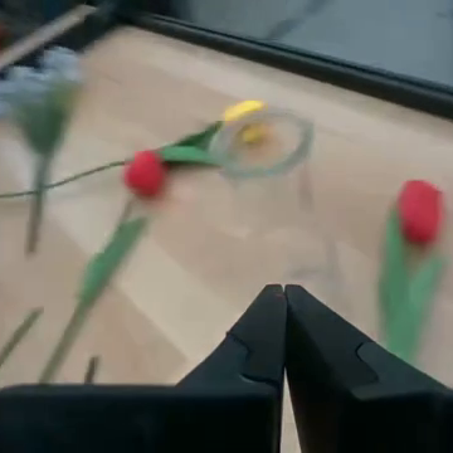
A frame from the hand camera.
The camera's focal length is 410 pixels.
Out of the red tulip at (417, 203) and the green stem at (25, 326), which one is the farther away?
The green stem
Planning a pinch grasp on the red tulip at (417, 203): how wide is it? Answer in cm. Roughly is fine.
Around 3 cm
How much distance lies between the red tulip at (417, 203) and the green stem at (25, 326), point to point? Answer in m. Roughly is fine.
Around 0.31 m
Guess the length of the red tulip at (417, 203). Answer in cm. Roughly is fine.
Around 4 cm
